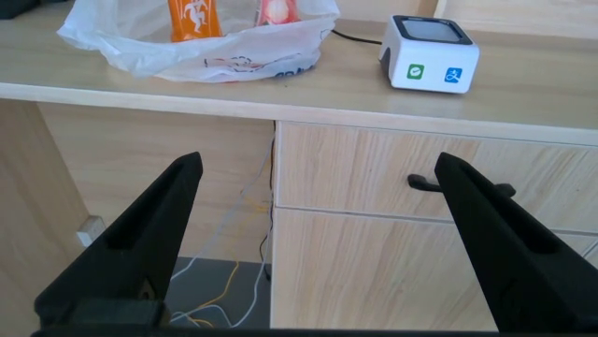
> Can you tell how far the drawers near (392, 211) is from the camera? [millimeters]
Roughly 412 mm from the viewpoint.
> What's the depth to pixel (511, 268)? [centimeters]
Close to 8.4 cm.
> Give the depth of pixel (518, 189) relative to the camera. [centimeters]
I'd estimate 38.1 cm.
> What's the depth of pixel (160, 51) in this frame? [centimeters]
The camera is 28.3 cm from pixel (160, 51).
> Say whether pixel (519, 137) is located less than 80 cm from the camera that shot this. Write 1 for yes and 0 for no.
1
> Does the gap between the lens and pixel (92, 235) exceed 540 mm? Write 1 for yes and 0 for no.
1
